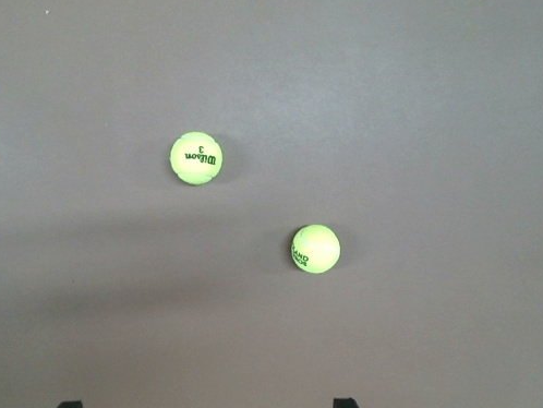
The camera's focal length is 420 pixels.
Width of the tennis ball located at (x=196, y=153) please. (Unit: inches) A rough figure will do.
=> 3 inches
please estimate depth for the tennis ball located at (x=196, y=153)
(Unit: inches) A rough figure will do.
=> 21 inches
